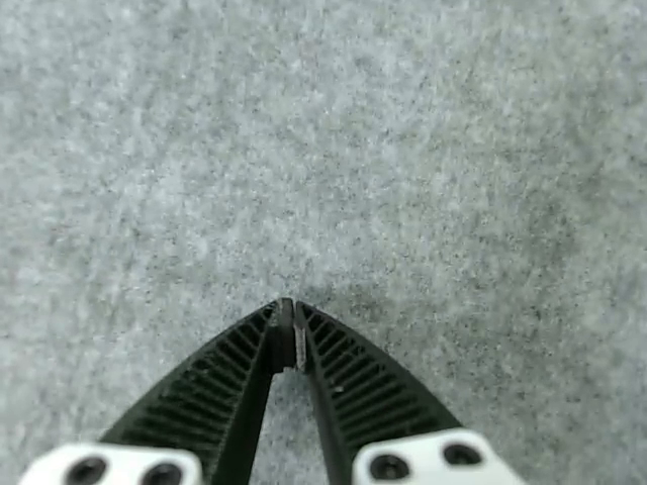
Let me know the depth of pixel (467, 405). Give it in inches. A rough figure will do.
Roughly 5 inches from the viewpoint.
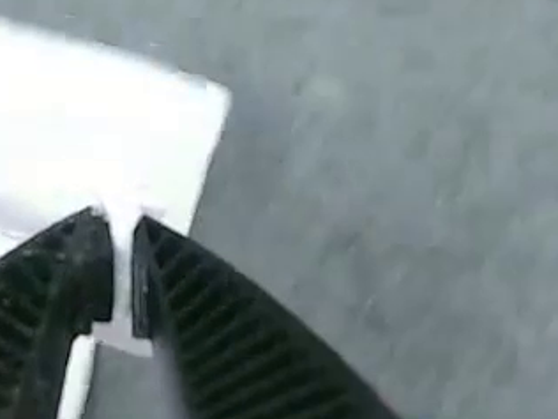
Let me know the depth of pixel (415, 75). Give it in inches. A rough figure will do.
Roughly 12 inches from the viewpoint.
